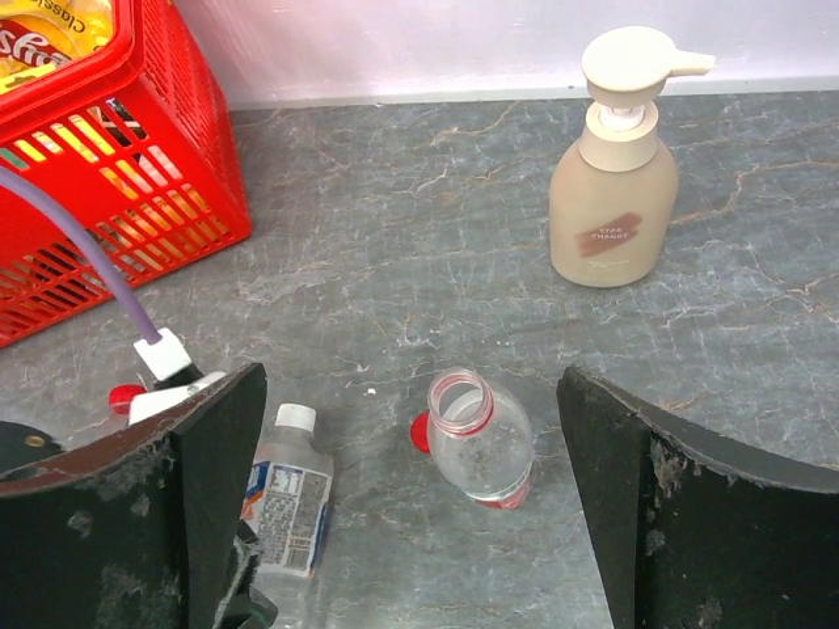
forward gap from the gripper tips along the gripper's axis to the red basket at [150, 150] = 12 in
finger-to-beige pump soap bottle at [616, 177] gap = 10 in
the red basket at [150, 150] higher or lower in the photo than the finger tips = Higher
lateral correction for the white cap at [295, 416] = Left by 4 in
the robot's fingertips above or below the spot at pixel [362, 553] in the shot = Above
